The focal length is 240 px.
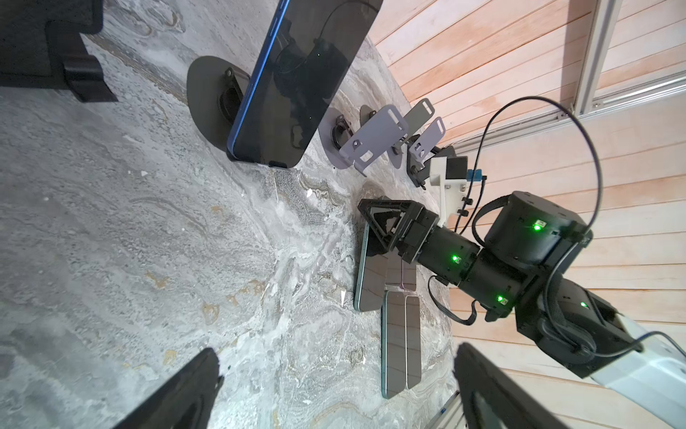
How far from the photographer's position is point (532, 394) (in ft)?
1.966

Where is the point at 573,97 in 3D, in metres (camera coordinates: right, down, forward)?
(0.610, -0.294, 0.619)

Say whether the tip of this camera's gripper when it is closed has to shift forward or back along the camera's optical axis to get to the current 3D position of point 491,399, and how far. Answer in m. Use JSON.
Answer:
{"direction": "back", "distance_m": 0.023}

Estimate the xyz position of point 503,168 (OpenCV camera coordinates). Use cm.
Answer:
(51.3, -14.6, 74.0)

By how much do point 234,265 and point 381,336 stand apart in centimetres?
26.2

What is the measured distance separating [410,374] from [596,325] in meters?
0.270

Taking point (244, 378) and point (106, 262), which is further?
point (244, 378)

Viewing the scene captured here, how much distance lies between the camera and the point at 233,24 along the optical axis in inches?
8.89

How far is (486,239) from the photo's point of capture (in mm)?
264

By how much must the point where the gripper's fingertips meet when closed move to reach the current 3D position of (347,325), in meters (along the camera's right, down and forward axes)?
(0.013, 0.074, 0.208)

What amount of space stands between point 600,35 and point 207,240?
0.720m

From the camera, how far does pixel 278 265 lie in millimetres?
231

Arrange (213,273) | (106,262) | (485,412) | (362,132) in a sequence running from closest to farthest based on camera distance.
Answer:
1. (485,412)
2. (106,262)
3. (213,273)
4. (362,132)

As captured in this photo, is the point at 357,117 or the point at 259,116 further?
the point at 357,117

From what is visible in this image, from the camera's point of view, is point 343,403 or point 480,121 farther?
point 480,121

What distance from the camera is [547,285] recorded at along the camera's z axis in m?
0.226

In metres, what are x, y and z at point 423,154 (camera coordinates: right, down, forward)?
(0.172, -0.121, 0.476)

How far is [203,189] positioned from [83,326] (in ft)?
0.328

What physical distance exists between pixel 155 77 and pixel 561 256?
1.175ft

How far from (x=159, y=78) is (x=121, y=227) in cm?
10.2

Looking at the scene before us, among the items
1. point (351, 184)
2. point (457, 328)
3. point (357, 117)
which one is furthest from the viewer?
point (457, 328)

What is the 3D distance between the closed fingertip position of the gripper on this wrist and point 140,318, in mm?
130

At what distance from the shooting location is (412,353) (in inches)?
16.84

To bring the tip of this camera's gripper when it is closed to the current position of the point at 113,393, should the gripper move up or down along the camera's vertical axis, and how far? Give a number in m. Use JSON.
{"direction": "down", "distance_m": 0.039}

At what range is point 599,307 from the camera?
23.8cm

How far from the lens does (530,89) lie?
608mm

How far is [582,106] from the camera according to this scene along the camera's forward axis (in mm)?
602
